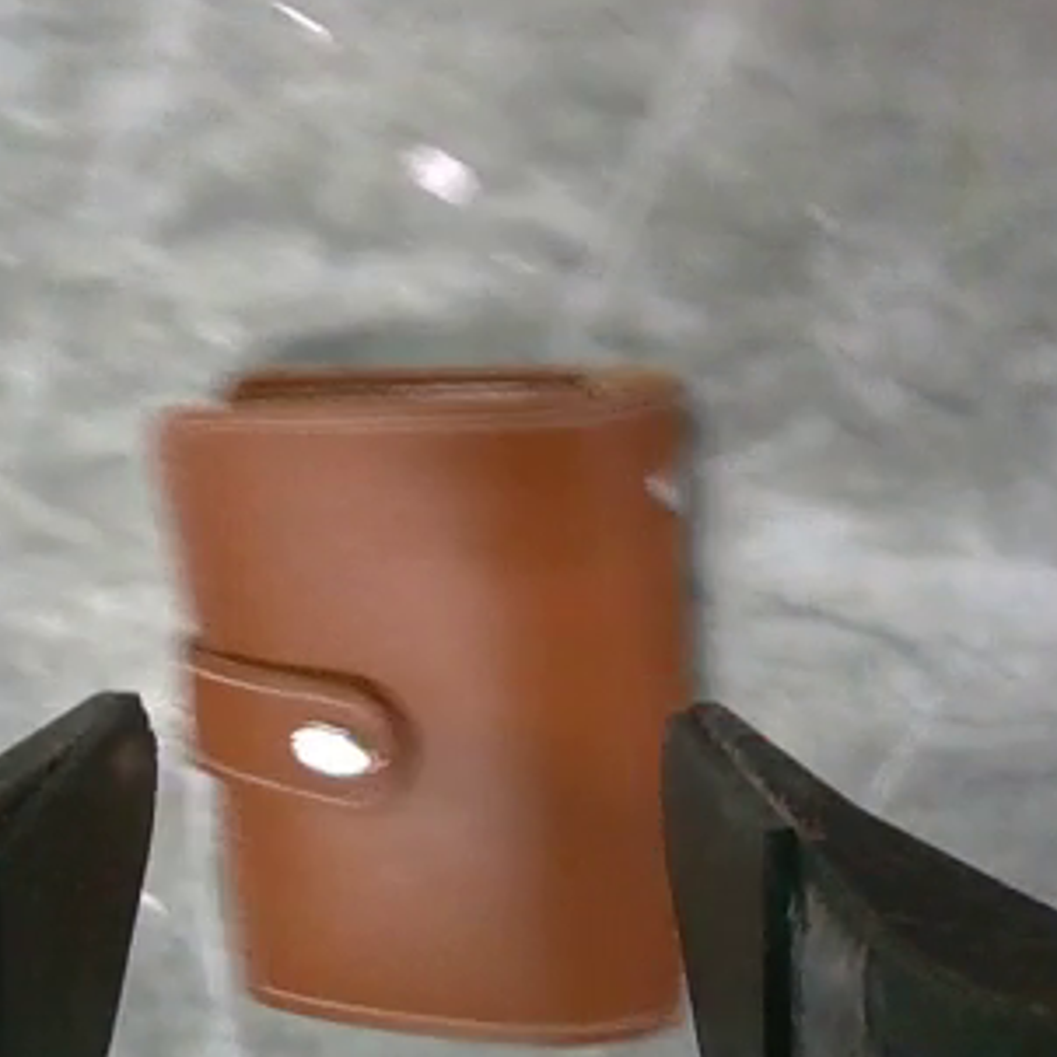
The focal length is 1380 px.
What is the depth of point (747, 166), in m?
0.19
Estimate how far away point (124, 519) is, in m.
0.23
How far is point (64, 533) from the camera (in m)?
0.24
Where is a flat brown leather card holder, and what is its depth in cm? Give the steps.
Pixel: (435, 726)
Edge pixels: (425, 370), (434, 1035)
Apparent span = √((434 - 425)² + (1035 - 370)²) = 665 px
True span ≈ 10.7 cm
Depth = focal length × true span / apparent span = 1380 × 10.7 / 665 = 22.2 cm
